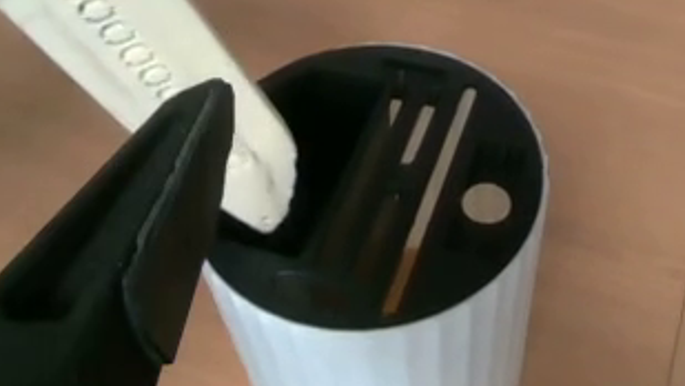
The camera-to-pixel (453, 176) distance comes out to 289 mm.
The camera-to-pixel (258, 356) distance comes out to 312 mm.
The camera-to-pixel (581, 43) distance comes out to 623 mm.
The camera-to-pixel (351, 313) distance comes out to 267 mm.
